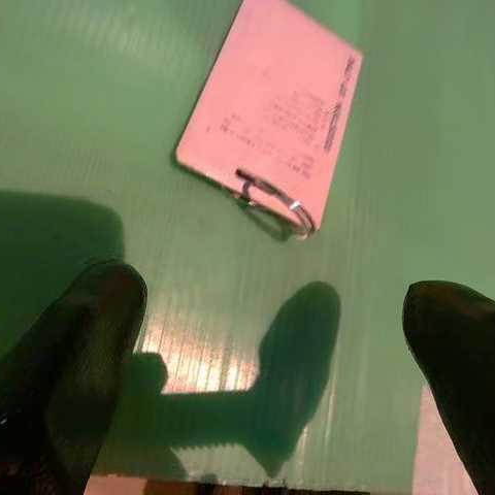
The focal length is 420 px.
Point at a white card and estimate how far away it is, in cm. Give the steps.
Location: (270, 108)
Endpoints: (207, 79), (342, 141)
Span in the image = sqrt((342 - 207)^2 + (141 - 79)^2) = 149 px
Physical span ≈ 5.0 cm
Distance from the camera = focal length * physical span / span in the image = 420 * 5.0 / 149 = 14.1 cm
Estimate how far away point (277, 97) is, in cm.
13.6
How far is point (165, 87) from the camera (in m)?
0.12
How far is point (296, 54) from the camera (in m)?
0.14
